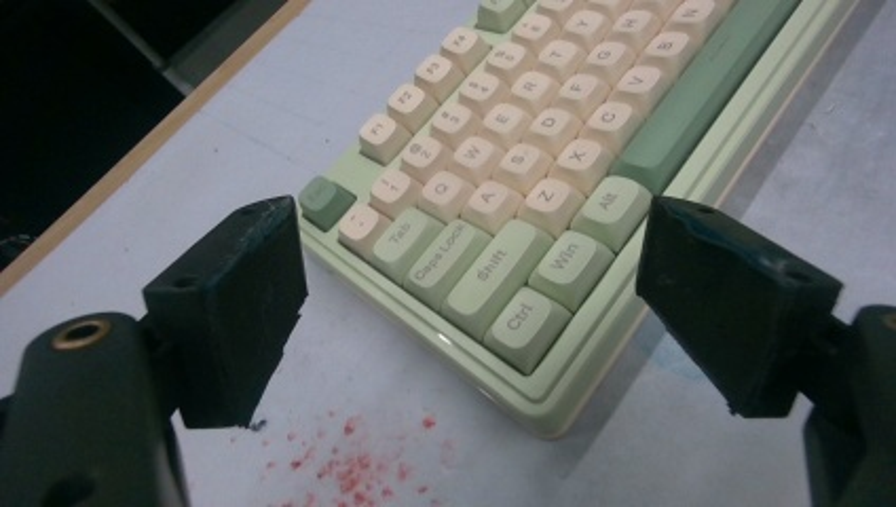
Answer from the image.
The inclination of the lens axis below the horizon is 50 deg.
